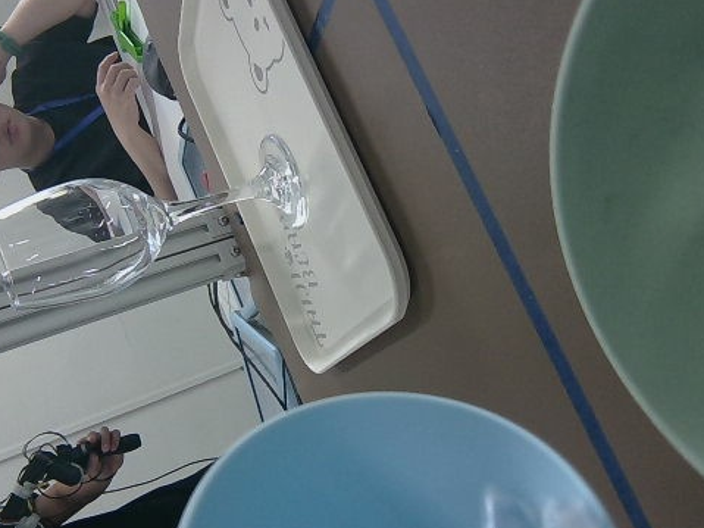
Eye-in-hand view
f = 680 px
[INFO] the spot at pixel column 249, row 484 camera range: 172 mm
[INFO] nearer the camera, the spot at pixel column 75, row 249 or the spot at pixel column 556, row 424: The spot at pixel column 556, row 424
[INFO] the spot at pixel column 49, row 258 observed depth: 414 mm
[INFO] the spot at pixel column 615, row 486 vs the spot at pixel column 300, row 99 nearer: The spot at pixel column 615, row 486
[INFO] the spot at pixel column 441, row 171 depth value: 312 mm
